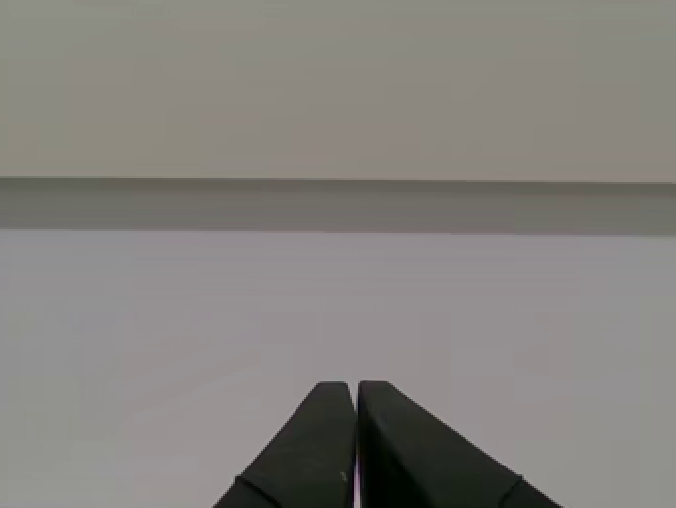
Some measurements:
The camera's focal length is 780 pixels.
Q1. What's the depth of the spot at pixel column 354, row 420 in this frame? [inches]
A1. 3.6 in

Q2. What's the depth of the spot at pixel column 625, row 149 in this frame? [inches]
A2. 19.5 in

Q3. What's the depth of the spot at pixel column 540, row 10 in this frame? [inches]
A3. 18.3 in

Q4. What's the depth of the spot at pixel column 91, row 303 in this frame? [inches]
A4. 21.5 in

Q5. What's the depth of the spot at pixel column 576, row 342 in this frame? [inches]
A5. 22.6 in

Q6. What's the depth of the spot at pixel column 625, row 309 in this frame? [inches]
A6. 22.5 in

